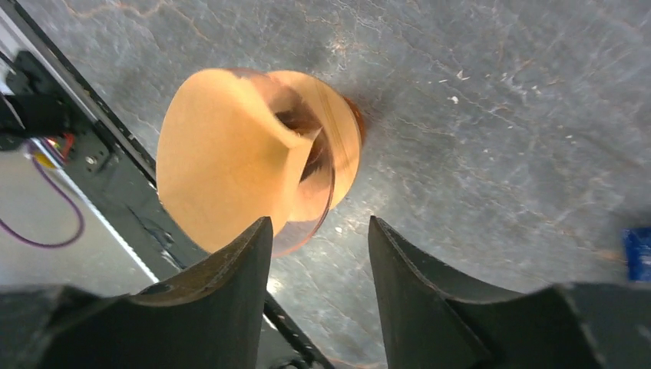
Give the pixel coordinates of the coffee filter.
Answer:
(230, 161)

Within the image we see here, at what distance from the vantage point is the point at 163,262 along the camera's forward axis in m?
0.514

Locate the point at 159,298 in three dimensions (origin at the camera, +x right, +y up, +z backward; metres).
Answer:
(-0.032, -0.022, -0.065)

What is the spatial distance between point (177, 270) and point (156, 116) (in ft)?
0.764

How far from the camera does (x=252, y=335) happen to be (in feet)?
0.351

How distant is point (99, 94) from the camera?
18.57 inches

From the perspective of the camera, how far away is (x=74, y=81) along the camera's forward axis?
0.476m

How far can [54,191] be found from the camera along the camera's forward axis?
0.543m

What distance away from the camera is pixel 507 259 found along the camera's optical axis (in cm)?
37.7

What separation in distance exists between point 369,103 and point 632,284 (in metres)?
0.317

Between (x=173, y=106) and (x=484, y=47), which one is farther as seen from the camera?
(x=484, y=47)

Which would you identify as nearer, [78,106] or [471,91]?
[471,91]

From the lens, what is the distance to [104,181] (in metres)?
0.505

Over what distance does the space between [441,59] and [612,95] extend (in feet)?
0.530

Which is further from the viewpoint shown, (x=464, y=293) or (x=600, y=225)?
(x=600, y=225)

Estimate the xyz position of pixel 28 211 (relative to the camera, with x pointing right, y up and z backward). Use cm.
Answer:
(-51.6, -4.6, -57.3)

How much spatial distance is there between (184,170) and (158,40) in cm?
31.1

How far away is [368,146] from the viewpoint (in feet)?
1.269
